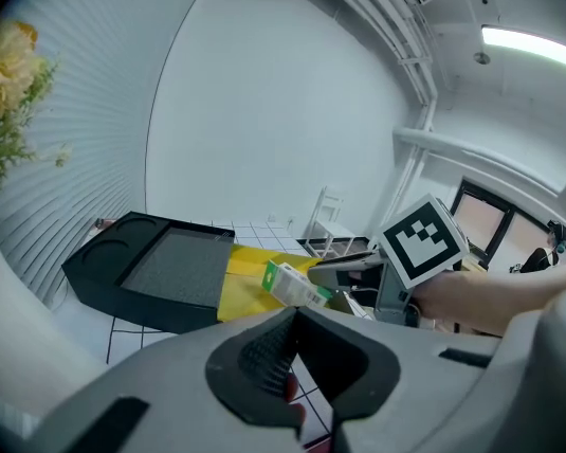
| the spot at (412, 145)/the carton seen at (292, 284) closer to camera | The carton seen at (292, 284). |
| the spot at (206, 283) camera range | 0.220 m. |
| est. distance the carton seen at (292, 284) to the spot at (362, 232) | 2.875 m. |
| real distance the spot at (242, 269) to the spot at (381, 203) | 2.952 m. |
| measured depth of the spot at (242, 269) | 0.352 m. |
| the spot at (362, 232) camera depth | 2.747 m. |
